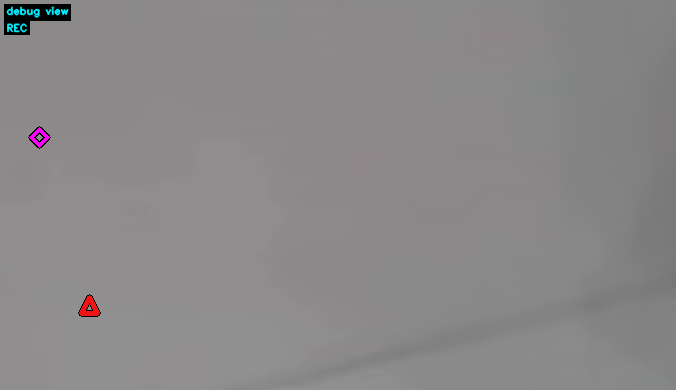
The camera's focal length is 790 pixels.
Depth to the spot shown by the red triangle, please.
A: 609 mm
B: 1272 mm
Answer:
A
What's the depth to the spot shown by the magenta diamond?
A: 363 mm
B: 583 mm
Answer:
B
